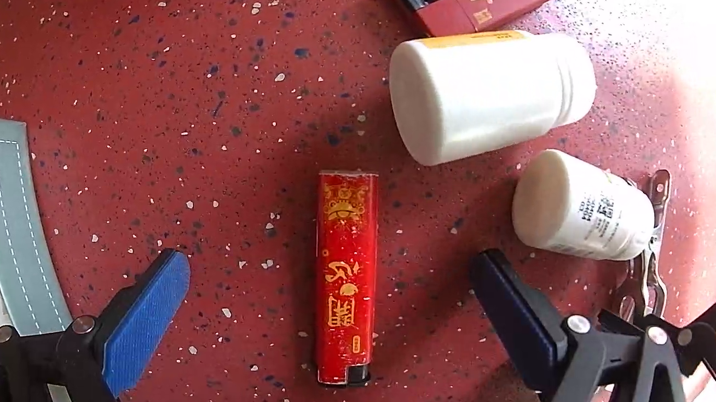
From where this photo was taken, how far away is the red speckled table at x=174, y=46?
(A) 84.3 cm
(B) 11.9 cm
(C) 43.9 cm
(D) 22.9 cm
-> B
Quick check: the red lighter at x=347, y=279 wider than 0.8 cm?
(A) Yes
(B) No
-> A
